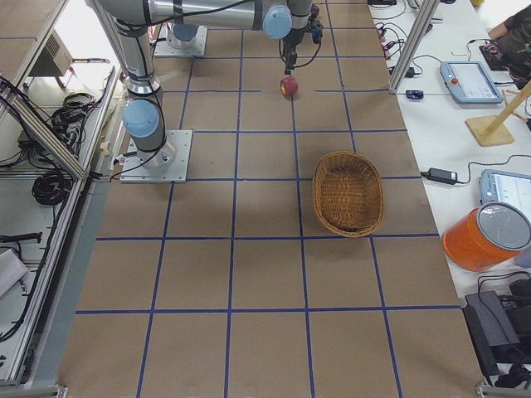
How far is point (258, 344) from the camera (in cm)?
90.1
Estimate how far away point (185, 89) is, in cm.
143.5
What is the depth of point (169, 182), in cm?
117.6
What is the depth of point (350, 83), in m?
1.446
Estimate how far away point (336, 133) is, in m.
1.298
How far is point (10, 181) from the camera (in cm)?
195.6
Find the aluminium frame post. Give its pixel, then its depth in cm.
(426, 16), 110.0 cm
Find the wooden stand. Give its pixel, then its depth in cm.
(492, 130), 136.6 cm
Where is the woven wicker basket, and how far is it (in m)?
(348, 194), 1.124 m
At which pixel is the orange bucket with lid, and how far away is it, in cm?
(492, 235), 91.8 cm
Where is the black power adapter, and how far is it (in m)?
(432, 173), 1.264 m
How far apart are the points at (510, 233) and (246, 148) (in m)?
0.938
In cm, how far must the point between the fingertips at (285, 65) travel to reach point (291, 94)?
25.8
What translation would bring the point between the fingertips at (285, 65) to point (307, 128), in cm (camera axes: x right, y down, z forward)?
10.3, 20.4, 16.0
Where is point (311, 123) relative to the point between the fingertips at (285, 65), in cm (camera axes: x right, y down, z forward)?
12.3, 17.9, 17.7
